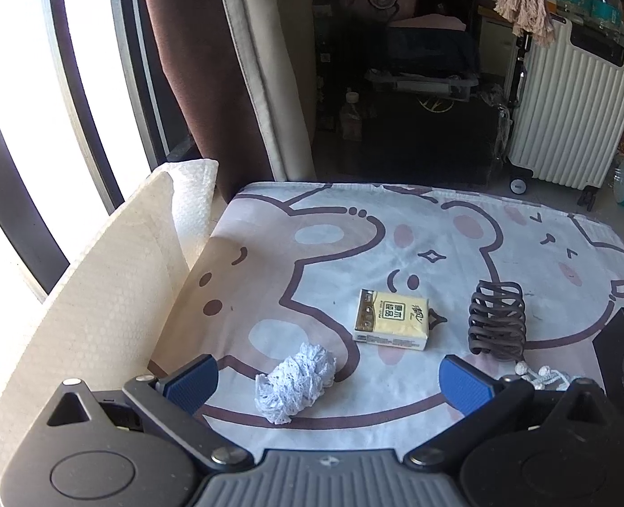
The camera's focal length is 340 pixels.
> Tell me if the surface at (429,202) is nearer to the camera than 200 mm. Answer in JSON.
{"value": false}
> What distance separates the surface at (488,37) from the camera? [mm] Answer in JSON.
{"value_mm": 916}
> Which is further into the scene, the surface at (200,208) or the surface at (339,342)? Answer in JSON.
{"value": "surface at (200,208)"}
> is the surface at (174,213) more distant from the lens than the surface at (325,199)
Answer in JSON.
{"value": false}
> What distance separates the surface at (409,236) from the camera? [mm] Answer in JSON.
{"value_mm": 448}
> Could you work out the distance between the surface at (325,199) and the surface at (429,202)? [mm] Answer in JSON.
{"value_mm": 160}
